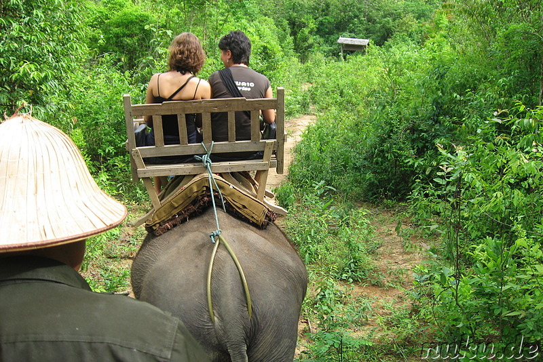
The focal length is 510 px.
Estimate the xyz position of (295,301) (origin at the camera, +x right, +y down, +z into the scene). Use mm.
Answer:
(131, 654, 2762)

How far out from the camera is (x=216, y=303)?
244cm

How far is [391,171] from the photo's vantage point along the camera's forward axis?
745 cm

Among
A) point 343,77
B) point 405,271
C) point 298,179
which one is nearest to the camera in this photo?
point 405,271

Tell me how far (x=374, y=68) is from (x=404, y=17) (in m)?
18.1

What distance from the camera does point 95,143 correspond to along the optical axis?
25.7ft

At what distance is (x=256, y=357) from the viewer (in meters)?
2.52

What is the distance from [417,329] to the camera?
4148 millimetres

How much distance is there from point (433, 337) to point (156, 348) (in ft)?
11.0

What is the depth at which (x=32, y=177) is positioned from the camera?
4.64ft

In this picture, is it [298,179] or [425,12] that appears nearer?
[298,179]

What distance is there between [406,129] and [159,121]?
4956 millimetres

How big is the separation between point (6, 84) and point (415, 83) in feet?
18.3

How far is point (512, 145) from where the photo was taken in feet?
16.6

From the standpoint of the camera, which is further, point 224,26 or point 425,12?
point 425,12

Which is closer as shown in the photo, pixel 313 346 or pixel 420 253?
pixel 313 346

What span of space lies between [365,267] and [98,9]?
1060 centimetres

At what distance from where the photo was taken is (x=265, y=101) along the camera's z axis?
3465mm

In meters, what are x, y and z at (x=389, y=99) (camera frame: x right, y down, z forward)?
(2.03, -1.39, 8.71)

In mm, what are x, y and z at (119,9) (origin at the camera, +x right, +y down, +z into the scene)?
(-3855, -4373, 12930)

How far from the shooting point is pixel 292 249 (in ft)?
10.8

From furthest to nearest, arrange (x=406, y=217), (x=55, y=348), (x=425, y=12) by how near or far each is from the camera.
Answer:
1. (x=425, y=12)
2. (x=406, y=217)
3. (x=55, y=348)

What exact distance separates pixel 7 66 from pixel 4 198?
16.6 ft
